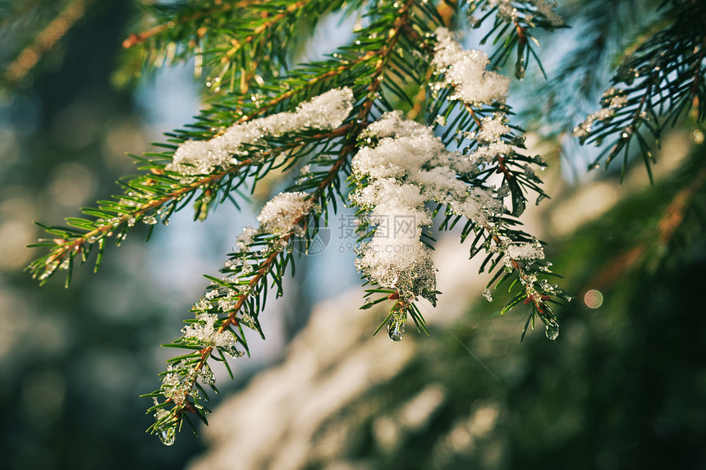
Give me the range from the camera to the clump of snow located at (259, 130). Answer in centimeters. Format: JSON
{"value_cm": 17.7}
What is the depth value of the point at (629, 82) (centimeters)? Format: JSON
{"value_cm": 18.4}
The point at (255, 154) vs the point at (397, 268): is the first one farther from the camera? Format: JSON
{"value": true}
